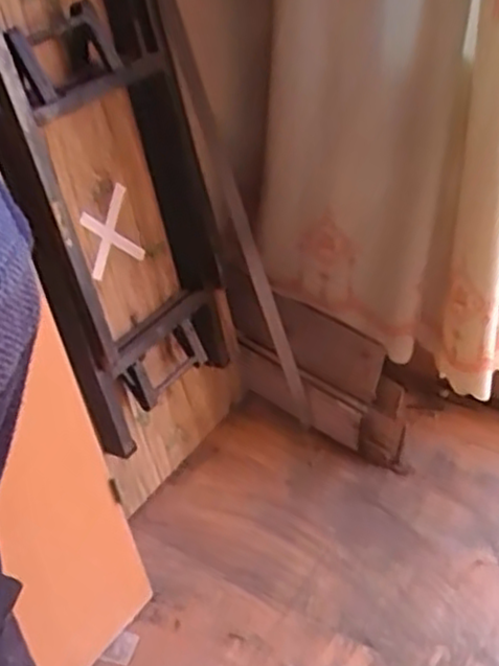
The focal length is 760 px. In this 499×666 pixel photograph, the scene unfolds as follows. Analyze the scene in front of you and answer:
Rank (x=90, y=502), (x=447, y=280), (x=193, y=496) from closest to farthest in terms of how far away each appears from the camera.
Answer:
(x=90, y=502)
(x=447, y=280)
(x=193, y=496)

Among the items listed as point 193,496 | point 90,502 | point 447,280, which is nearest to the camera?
point 90,502

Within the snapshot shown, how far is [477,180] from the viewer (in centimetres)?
127.7

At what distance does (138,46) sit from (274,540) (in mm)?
967

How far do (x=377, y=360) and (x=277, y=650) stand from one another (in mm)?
644

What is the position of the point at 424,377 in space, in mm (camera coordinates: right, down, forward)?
(418, 108, 1819)

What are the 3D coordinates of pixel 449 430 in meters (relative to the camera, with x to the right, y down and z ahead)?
(0.469, 0.228, 1.778)

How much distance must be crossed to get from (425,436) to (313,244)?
52.5 cm

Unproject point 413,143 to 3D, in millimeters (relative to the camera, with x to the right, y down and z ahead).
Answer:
(291, -335, 1375)

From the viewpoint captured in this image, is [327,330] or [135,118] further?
[327,330]

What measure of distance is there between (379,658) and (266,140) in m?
1.004

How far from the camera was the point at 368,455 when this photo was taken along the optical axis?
1677 mm

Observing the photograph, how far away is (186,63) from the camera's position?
4.389 ft

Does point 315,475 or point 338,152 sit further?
point 315,475

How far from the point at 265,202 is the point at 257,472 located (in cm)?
58.8

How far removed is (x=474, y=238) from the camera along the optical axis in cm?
132.8

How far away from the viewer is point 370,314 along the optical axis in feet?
5.316

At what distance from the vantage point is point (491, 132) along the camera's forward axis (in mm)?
1201

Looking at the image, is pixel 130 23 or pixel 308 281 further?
pixel 308 281

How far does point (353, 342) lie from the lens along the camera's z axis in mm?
1676

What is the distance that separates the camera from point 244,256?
1587 millimetres

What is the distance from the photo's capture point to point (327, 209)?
155.6 cm

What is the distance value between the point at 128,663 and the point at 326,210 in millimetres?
942
